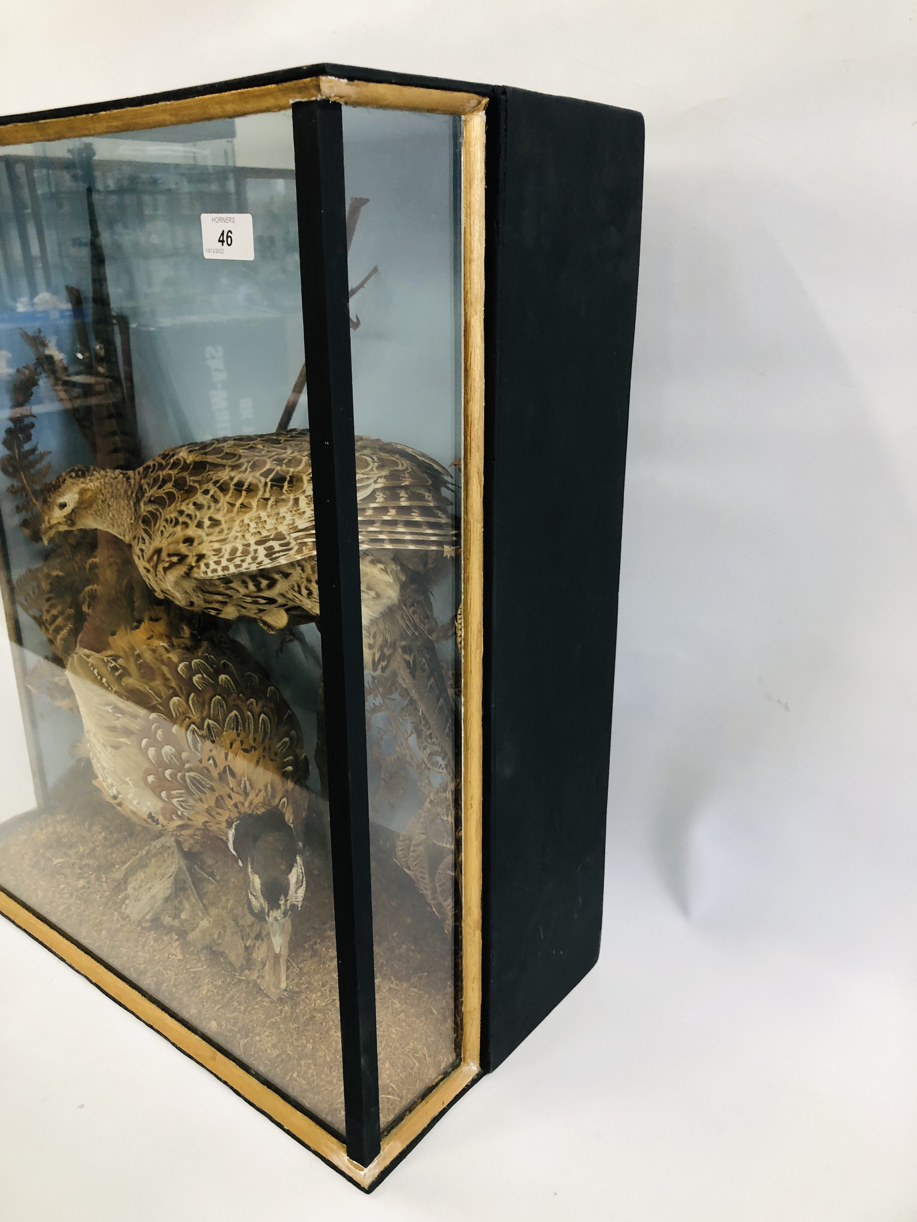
- dist the taxidermy hen pheasant at [269, 555] to the glass panel at [410, 569]? Write numbers in words.
- ten centimetres
- What's the camera depth reading for point [486, 381]? Write numbers in words.
- one hundred five centimetres
- please estimate depth for the taxidermy hen pheasant at [269, 555]
Write numbers in words.
- one hundred five centimetres
- Is point [112, 629] farther from the camera than the glass panel at [410, 569], or is it the other way around?
- point [112, 629]
- What's the range from the camera to the wooden case side panel at [555, 529]? Write numbers in words.
- one hundred sixteen centimetres
- Guess how far point [453, 1009] is from the lens. Write numbers in words.
- one hundred twenty-five centimetres
- From where this photo was taken, how far away is point [153, 971]? Write numbers in words.
- one hundred thirty-three centimetres
- Please determine how far apart point [453, 1009] and the wooden case side panel at [555, 529] are. Write numbers in words.
- forty-one centimetres
